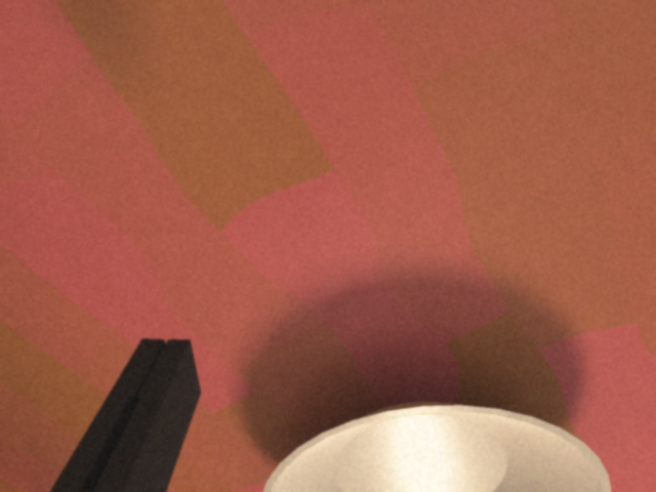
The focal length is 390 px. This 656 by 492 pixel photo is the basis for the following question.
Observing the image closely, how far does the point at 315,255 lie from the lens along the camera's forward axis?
0.421 ft

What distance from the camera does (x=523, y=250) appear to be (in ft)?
0.412

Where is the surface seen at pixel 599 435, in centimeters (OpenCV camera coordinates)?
(11.8, 8.3, 16.9)

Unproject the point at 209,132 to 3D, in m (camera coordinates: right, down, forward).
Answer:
(-0.034, -0.032, 0.110)

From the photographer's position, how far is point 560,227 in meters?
0.121

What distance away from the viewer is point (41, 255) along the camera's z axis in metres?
0.131

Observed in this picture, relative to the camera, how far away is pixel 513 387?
15.6 cm

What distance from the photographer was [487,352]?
0.482ft

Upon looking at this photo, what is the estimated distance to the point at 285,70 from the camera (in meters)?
0.101

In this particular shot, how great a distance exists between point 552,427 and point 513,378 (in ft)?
0.082

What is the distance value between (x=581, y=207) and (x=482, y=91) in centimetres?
4.9

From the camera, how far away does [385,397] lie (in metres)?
0.160

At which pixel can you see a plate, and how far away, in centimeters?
[442, 454], 17.1 centimeters

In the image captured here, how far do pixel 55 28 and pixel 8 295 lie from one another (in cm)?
9.6

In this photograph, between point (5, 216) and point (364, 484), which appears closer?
point (5, 216)

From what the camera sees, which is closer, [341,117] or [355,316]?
[341,117]

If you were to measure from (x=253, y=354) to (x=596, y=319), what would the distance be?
126mm

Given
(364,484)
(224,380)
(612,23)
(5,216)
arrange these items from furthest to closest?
(364,484) > (224,380) > (5,216) > (612,23)
